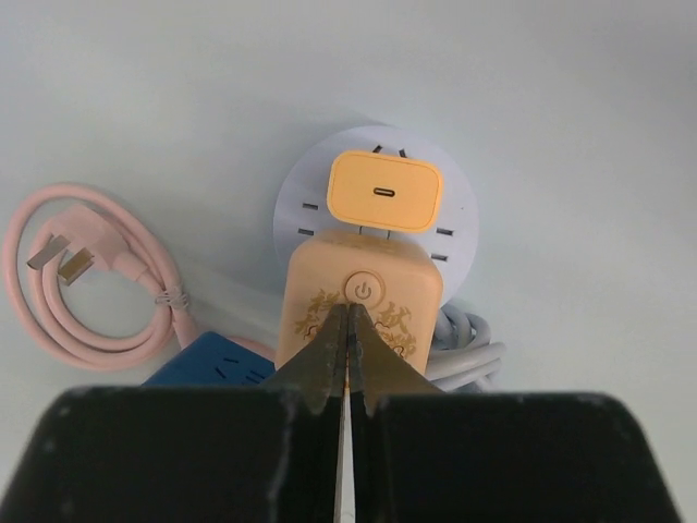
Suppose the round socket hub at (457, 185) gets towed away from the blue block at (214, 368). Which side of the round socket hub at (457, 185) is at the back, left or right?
left
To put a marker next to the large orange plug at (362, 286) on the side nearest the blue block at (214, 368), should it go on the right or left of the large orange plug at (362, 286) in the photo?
left
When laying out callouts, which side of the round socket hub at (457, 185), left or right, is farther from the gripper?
right
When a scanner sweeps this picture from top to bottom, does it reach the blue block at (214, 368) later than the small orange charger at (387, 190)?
yes
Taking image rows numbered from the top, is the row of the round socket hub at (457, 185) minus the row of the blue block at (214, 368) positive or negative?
negative
